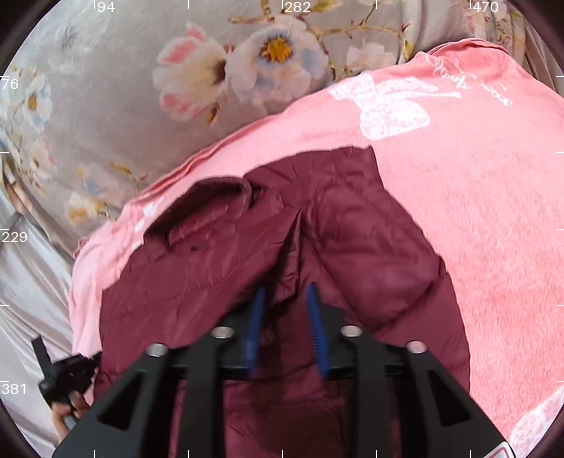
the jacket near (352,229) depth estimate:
140 mm
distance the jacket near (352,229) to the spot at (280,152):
238 mm
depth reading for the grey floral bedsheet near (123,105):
312 mm
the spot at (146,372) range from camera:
51 mm
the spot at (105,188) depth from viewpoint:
482 mm
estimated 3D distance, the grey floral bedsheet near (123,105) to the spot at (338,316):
534 mm
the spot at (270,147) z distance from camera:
349 mm
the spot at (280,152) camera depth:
333 mm
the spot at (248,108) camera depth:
424 mm
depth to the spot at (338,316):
90 mm
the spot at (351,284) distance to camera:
124 mm
